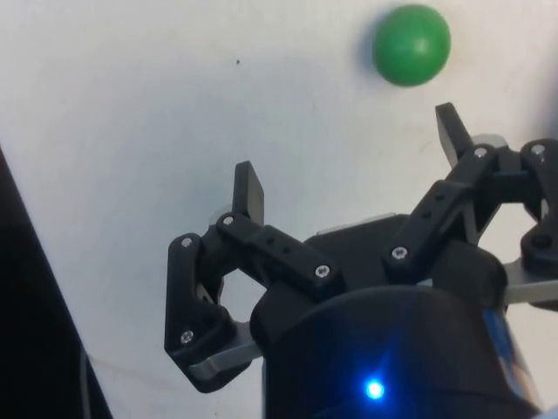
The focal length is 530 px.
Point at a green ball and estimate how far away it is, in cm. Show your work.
Pixel: (412, 44)
Endpoints: (372, 45), (450, 45)
Apparent size = 450 − 372 = 78 px
Real size ≈ 4.1 cm
Depth = focal length × real size / apparent size = 530 × 4.1 / 78 = 27.9 cm
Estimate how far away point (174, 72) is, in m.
0.348
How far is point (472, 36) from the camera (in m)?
0.318
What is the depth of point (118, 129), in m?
0.378
